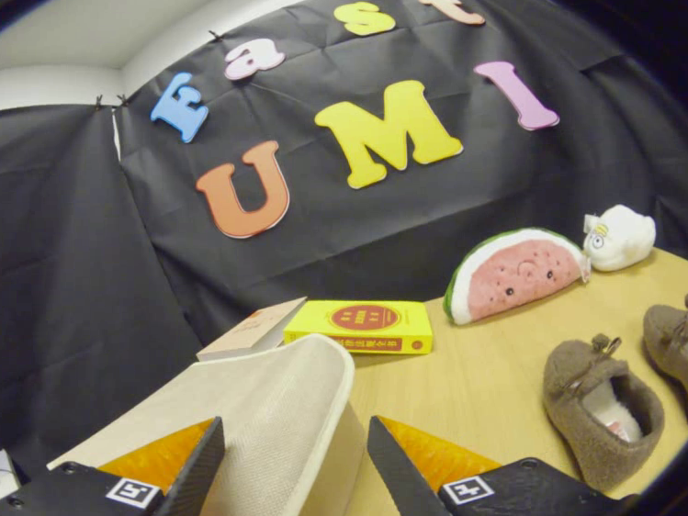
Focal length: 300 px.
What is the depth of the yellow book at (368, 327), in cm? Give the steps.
Real size ≈ 26.6 cm
Edges: (286, 326), (431, 328)
Size in the image = √((431 − 286)² + (328 − 326)²) = 145 px
Depth = focal length × real size ÷ size in the image = 300 × 26.6 ÷ 145 = 55.0 cm
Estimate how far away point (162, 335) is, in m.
0.980
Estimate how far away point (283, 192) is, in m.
0.867
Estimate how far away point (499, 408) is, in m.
0.263
